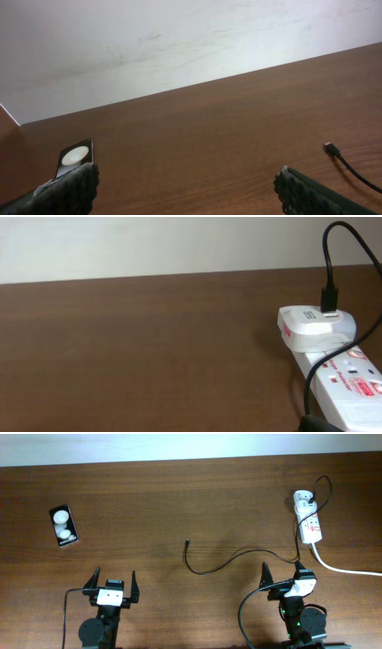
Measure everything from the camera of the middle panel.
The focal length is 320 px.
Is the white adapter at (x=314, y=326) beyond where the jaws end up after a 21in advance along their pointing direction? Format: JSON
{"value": false}
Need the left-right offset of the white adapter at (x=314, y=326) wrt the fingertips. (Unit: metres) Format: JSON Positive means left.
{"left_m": -0.195}
